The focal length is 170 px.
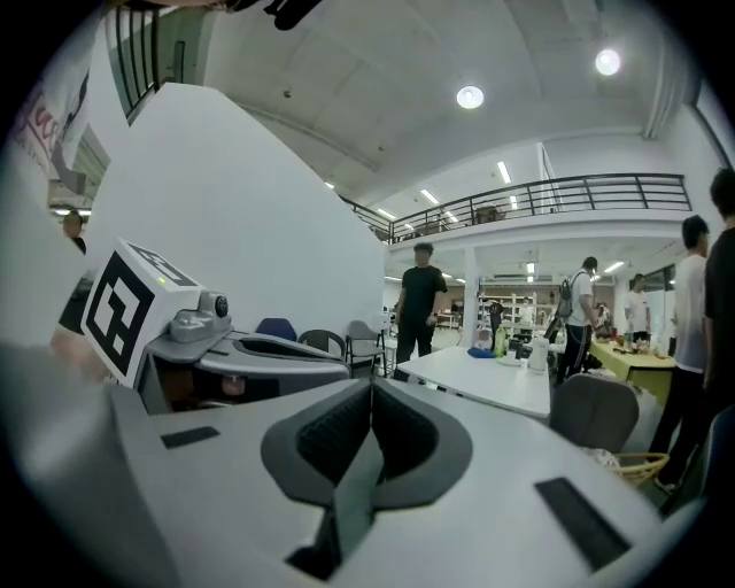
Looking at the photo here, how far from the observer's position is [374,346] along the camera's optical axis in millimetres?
2452

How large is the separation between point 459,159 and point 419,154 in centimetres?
121.9

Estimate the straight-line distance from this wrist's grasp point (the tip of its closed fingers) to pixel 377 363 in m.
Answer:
2.991

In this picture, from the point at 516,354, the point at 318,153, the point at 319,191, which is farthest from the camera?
the point at 318,153

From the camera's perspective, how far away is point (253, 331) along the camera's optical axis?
5.355ft

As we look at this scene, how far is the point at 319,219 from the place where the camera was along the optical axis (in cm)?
215.2

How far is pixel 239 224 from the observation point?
1504 millimetres

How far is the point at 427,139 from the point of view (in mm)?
3782

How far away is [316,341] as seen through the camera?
80.58 inches

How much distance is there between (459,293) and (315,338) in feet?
25.681

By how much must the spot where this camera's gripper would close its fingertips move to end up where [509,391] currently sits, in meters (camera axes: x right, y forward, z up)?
(0.588, 0.457, -0.357)

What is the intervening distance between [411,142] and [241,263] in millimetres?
5498

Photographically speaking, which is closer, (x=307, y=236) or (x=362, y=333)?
(x=307, y=236)

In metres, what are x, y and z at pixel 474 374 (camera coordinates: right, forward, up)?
(0.526, 0.767, -0.413)

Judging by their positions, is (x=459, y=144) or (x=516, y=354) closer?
(x=516, y=354)

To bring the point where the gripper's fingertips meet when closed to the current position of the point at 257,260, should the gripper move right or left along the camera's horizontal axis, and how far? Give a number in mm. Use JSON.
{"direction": "left", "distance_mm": 1233}

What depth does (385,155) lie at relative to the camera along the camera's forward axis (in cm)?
485.2

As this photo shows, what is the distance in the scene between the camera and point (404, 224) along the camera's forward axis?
5357 millimetres

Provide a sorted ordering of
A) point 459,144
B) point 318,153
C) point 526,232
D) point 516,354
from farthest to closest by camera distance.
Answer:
1. point 318,153
2. point 459,144
3. point 526,232
4. point 516,354

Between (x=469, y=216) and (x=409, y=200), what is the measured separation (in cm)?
382.9

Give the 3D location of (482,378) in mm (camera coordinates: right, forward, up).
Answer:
(541, 714, -410)

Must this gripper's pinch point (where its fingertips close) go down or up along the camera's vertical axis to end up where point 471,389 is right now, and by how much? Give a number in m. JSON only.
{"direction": "down", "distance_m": 0.348}

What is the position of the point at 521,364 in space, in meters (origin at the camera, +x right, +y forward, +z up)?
(0.915, 0.820, -0.429)

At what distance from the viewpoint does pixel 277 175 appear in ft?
5.675

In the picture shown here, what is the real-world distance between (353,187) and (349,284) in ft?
20.661

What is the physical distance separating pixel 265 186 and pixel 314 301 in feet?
5.008
